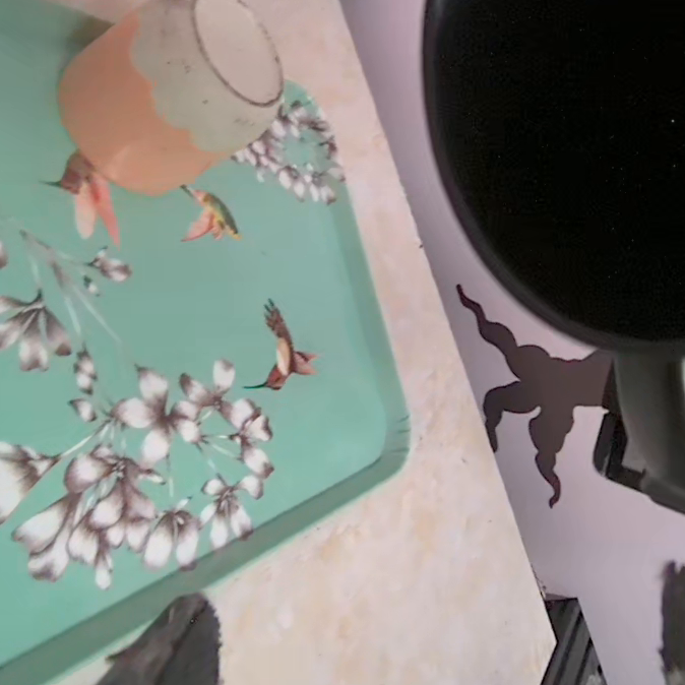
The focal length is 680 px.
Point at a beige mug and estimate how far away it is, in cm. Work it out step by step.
Position in the image: (169, 92)
Edges: (78, 149), (264, 30)
Size in pixels = √((264 - 78)² + (149 - 30)²) = 221 px
True size ≈ 12.1 cm
Distance from the camera = focal length · true size / size in pixels = 680 · 12.1 / 221 = 37.2 cm
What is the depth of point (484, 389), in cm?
80.1
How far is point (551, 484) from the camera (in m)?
0.778
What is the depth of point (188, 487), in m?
0.378
